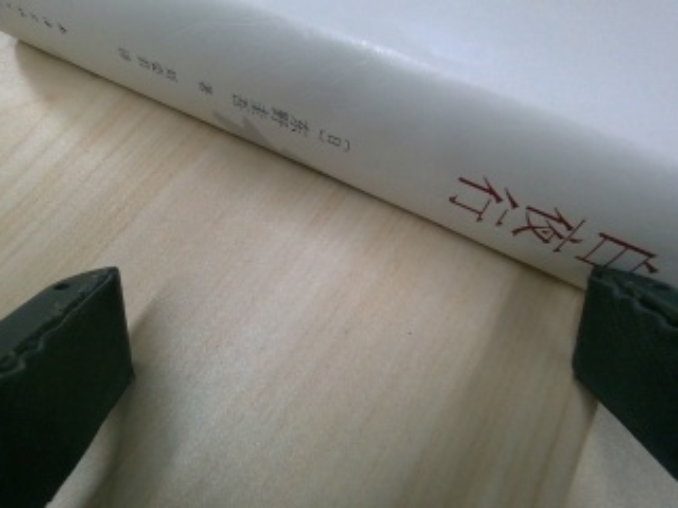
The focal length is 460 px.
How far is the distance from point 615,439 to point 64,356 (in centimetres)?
10.1

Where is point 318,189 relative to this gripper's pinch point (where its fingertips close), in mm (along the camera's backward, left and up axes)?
(-2, 6, 24)

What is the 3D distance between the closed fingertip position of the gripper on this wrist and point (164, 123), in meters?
0.066

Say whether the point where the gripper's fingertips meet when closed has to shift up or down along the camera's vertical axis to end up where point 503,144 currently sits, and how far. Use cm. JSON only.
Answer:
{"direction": "up", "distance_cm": 2.5}

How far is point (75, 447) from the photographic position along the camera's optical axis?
0.217 ft

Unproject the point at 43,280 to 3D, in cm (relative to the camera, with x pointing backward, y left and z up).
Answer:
(-9.9, 6.7, -0.6)

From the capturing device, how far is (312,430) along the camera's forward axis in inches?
3.54

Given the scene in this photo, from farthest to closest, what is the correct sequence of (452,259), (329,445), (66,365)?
(452,259), (329,445), (66,365)

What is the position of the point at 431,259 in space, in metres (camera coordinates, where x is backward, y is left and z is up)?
(-0.109, -0.021, -0.001)

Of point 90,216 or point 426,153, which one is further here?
point 90,216

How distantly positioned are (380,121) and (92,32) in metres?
0.069

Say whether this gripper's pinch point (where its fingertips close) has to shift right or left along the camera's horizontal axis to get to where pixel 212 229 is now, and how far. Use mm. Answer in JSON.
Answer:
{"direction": "left", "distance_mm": 31}

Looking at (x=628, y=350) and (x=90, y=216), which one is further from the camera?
(x=90, y=216)

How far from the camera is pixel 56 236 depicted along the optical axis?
0.344ft

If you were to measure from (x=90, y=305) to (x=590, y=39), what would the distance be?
9.2cm

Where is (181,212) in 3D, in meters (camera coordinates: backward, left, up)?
(-0.110, 0.039, 0.010)

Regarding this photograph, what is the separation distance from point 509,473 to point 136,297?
8.4 cm

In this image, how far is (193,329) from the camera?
9.7 centimetres

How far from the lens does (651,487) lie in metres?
0.090

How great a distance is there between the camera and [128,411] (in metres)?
0.089

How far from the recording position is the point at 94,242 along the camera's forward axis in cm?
10.5

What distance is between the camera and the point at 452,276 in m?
0.107

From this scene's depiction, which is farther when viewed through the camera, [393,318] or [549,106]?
[393,318]

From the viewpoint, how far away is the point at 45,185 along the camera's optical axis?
0.364 feet

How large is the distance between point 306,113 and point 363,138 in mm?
12

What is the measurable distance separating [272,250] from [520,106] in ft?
0.197

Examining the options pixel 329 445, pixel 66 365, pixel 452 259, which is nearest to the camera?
pixel 66 365
